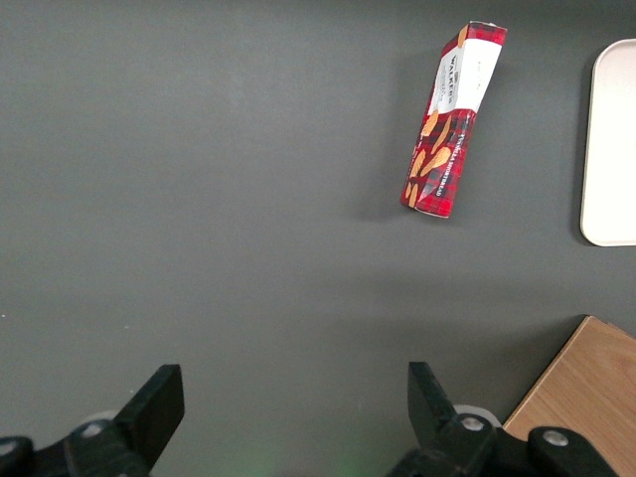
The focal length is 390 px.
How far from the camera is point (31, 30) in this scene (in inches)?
21.03

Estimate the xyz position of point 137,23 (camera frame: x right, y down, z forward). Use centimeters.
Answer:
(-25.1, -30.2, 52.4)

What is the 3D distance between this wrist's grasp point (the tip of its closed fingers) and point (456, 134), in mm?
352

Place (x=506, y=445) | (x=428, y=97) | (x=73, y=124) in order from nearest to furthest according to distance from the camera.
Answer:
(x=506, y=445), (x=428, y=97), (x=73, y=124)

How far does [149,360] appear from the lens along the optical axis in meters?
0.62

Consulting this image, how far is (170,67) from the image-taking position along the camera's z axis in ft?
1.75

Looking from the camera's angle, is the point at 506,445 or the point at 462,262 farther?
the point at 462,262

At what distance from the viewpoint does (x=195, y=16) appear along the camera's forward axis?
0.52 m

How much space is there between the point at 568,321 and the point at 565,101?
0.31 metres

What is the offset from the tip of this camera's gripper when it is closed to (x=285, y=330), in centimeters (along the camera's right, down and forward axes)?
(-4.2, 8.1, 43.1)

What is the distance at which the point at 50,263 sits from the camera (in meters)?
0.60

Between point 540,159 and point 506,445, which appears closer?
point 506,445

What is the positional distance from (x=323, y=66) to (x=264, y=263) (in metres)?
0.29

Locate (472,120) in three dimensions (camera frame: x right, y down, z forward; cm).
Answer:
(16.7, -13.6, 42.3)

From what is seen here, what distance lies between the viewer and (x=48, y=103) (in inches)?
21.71

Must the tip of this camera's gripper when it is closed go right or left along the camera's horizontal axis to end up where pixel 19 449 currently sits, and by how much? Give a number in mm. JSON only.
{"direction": "left", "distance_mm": 62}

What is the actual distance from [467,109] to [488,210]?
0.18m

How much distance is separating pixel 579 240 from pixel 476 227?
147 mm

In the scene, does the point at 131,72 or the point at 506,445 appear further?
the point at 131,72

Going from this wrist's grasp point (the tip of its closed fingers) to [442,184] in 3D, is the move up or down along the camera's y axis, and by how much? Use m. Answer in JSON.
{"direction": "up", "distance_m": 0.120}

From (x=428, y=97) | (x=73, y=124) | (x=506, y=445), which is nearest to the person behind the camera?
(x=506, y=445)

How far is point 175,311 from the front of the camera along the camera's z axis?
0.60 meters

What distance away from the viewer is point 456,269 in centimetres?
56.1

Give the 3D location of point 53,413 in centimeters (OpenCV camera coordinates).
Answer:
(-45.3, 28.8, 64.8)

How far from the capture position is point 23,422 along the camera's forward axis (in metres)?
0.66

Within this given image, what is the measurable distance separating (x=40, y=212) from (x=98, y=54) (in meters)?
0.25

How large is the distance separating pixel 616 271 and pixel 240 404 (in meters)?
0.60
